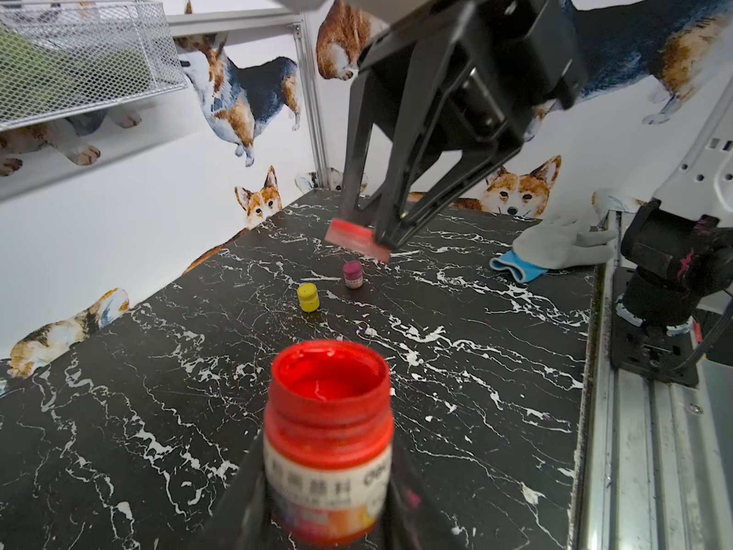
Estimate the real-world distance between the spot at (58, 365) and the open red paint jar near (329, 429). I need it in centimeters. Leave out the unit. 63.4
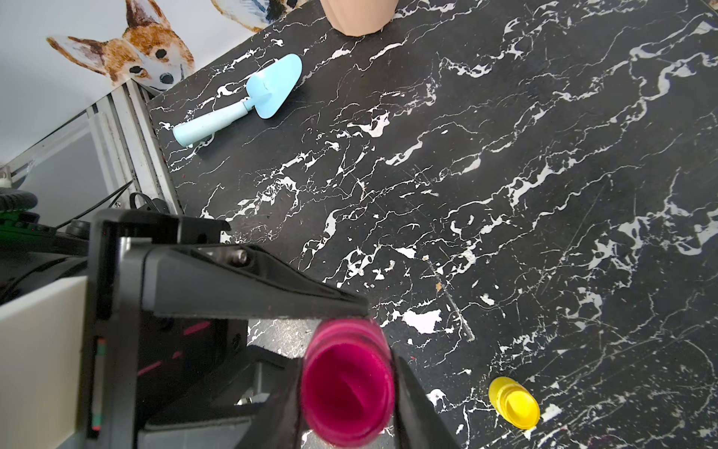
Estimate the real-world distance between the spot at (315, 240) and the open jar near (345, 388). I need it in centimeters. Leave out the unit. 23.9
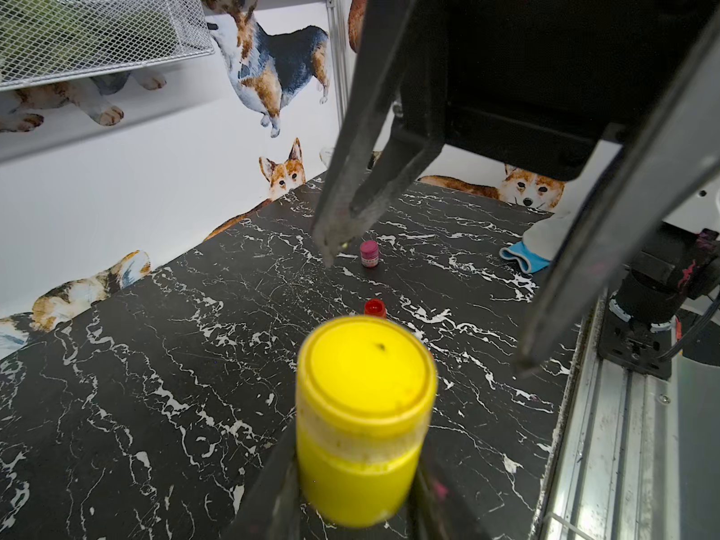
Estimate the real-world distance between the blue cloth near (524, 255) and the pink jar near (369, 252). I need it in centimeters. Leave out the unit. 27.0
